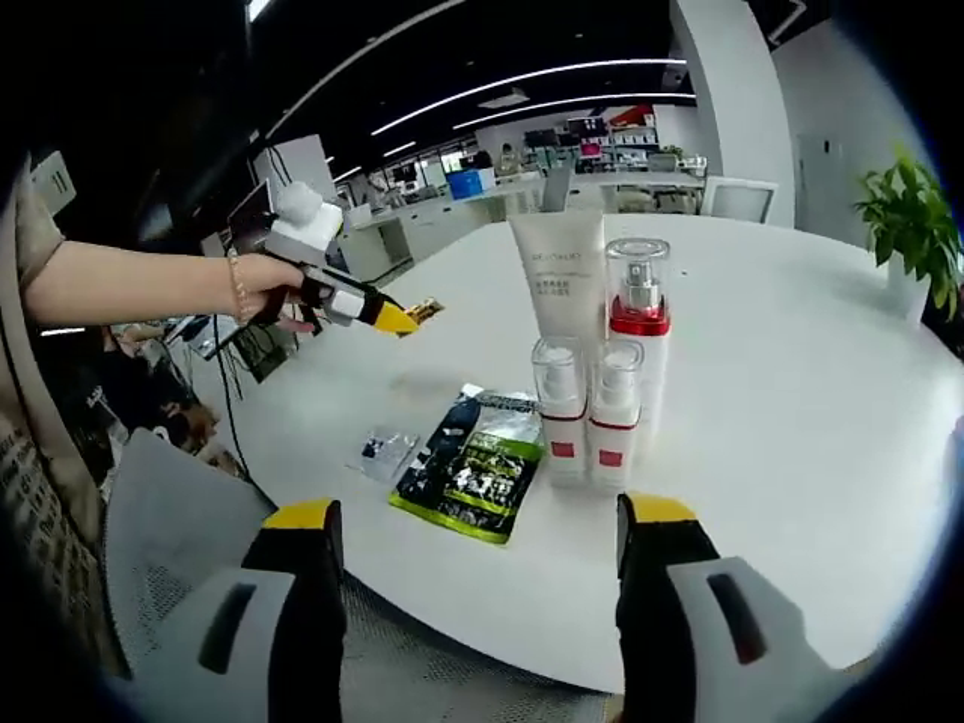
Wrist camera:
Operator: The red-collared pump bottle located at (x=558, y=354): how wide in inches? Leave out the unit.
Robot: 1.1
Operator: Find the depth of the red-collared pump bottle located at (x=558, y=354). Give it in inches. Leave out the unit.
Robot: 6.6
